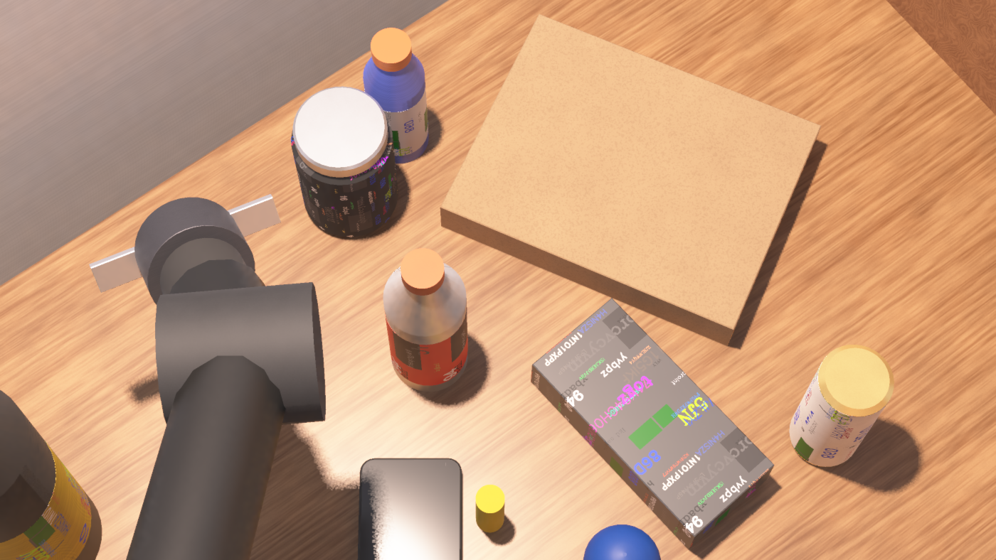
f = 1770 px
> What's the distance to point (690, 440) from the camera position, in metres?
1.31 meters
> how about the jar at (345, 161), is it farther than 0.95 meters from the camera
yes
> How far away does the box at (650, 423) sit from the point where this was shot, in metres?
1.32 meters
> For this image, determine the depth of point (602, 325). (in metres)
1.35 meters
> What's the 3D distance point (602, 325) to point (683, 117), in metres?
0.19 meters
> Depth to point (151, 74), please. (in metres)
1.49 meters
